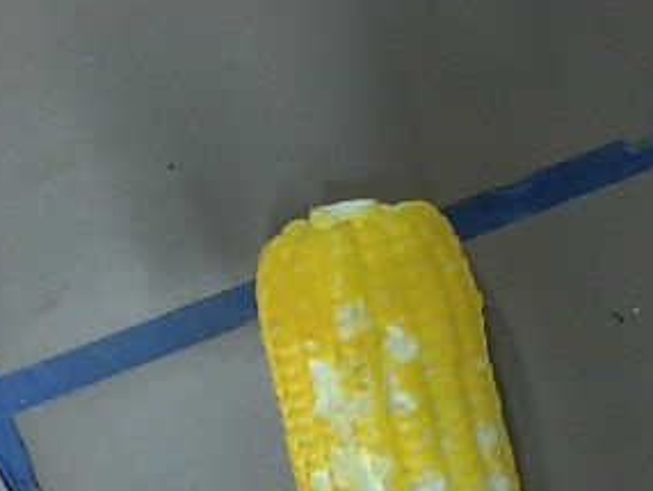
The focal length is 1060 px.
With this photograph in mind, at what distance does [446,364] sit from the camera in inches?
8.93

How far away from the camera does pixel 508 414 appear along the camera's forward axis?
27.5cm

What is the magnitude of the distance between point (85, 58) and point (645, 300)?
0.155 m

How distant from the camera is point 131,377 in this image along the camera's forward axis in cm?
27.1

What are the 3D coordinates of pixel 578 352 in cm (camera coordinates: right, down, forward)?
(6.5, 2.8, 27.4)

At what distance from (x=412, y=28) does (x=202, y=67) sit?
53mm

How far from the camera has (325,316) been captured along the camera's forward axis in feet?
0.740

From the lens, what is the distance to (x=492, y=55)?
26.5 centimetres

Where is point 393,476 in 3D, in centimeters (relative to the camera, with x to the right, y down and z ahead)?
(1.4, 4.9, 22.7)

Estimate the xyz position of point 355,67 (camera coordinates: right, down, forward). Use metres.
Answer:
(0.007, -0.045, 0.264)

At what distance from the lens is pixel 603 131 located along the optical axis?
268mm

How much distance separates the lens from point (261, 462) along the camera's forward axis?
0.274 meters

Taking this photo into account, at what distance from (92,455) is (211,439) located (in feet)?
0.099

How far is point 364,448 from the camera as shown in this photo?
227 millimetres

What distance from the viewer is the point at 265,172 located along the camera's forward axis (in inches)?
10.49

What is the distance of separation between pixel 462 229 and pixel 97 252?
0.092 meters

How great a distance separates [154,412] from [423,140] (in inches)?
3.83

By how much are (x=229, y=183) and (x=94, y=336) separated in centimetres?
5.2
